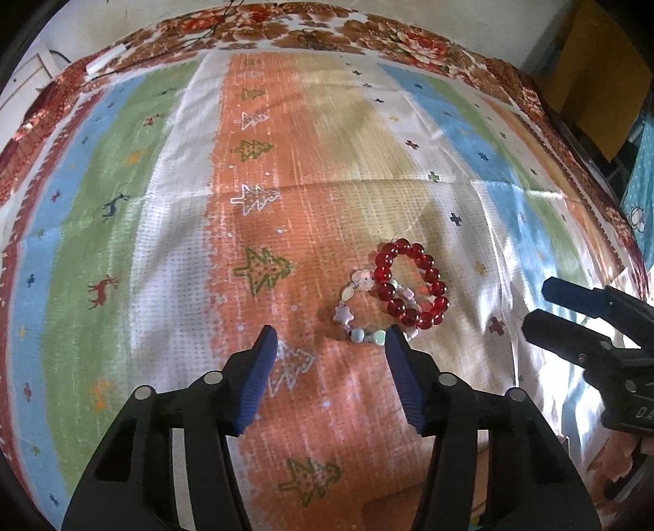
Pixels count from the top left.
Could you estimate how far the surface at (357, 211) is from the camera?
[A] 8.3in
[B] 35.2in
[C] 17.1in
[A] 8.3in
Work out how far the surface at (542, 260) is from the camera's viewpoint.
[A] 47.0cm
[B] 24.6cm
[B] 24.6cm
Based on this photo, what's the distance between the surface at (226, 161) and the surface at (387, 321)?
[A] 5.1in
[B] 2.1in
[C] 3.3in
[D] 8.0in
[D] 8.0in
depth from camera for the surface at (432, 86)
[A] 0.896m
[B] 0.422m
[B] 0.422m
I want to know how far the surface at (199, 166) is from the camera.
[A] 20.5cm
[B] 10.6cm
[A] 20.5cm
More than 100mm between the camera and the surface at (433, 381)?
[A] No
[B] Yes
[A] No
